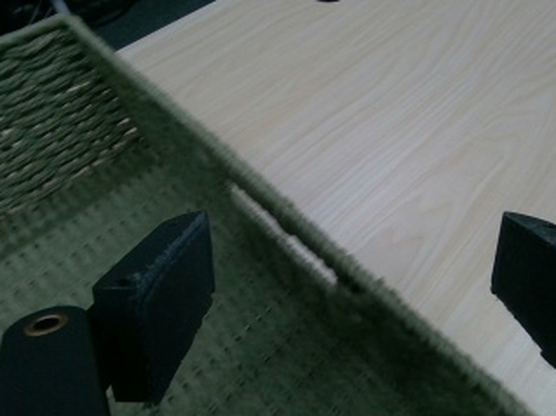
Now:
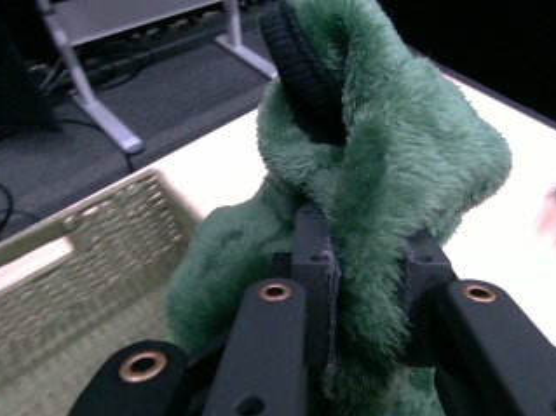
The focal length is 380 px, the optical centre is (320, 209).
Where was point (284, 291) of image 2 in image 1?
on the gripper
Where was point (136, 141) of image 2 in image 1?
hidden
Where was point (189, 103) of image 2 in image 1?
hidden
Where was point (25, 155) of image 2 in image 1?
hidden
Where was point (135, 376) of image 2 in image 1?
on the gripper
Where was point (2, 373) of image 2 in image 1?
out of view
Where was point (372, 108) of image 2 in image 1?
out of view
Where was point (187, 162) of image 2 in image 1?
[151, 52]
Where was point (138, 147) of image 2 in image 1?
hidden
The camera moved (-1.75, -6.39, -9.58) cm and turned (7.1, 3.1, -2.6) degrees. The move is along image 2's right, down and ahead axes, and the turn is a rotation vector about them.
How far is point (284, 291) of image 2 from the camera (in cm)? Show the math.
In image 1: it moves with the camera, so can't triangulate
Depth ≈ 7.4 cm
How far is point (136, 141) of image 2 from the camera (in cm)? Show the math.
In image 1: hidden, so can't triangulate
Depth ≈ 142.1 cm
